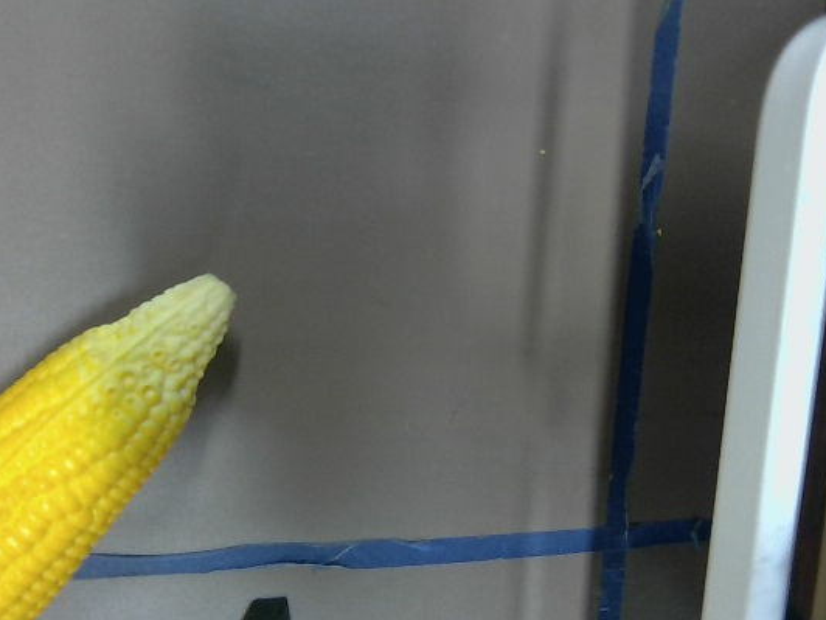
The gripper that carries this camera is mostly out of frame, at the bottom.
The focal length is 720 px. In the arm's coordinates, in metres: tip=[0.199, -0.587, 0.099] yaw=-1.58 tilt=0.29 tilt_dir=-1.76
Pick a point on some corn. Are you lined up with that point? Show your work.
Corn: at (50, 463)
Where the gripper would land: (400, 465)
Gap right in the image ≈ -0.103 m
Gap up in the image ≈ 0.024 m
Image right, in the arm's axes = (cos(yaw), sin(yaw)) = (cos(-1.58), sin(-1.58)) = (-0.009, -1.000)
Image up, in the arm's axes = (-sin(yaw), cos(yaw)) = (1.000, -0.009)
Move = gap right × image right + gap up × image up = -0.103 × (-0.009, -1.000) + 0.024 × (1.000, -0.009) = (0.025, 0.103) m
Target = tip + move = (0.199, -0.587) + (0.025, 0.103) = (0.224, -0.484) m
Distance to move = √(0.025² + 0.103²) = 0.106 m
Lined up (within 0.02 m)? 0.106 ≥ 0.02, so no
